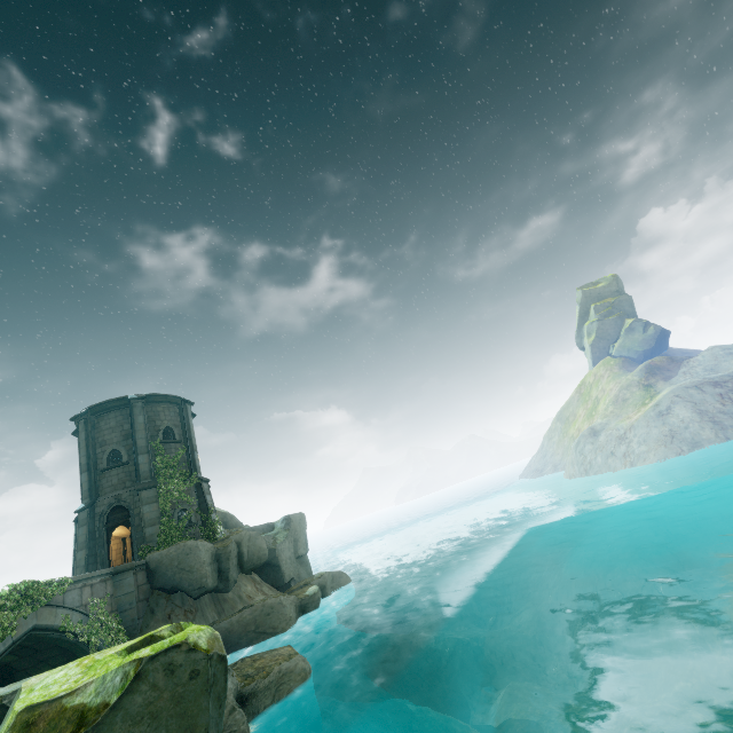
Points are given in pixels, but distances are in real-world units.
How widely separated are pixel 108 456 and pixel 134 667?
1982cm

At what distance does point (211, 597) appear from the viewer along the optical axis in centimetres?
1873

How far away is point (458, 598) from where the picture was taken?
31.8 m

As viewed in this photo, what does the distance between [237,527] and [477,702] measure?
1891cm

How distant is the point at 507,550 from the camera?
3847cm

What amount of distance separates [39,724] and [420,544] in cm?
6295

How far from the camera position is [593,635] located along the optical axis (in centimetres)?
2069

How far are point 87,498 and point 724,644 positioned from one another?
1261 inches

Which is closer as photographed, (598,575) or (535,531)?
(598,575)

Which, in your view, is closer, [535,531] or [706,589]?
[706,589]

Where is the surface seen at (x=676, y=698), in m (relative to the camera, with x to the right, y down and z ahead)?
(13.12, 14.04, 15.52)

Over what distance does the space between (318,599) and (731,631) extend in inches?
745

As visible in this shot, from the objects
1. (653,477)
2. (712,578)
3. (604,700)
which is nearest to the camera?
(604,700)

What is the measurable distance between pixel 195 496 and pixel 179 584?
19.8 ft

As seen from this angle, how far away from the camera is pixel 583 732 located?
47.0 feet

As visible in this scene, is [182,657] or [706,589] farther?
[706,589]

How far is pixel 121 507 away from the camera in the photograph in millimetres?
20562

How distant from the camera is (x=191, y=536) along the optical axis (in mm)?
21484

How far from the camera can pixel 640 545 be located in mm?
22094

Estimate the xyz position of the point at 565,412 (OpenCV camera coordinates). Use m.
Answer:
(31.79, 7.42, 58.62)

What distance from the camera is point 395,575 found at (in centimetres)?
5666

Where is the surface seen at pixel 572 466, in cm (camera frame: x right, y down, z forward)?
(2054, 1001, 3662)

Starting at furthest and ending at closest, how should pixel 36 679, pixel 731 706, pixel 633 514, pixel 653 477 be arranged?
pixel 653 477
pixel 633 514
pixel 731 706
pixel 36 679
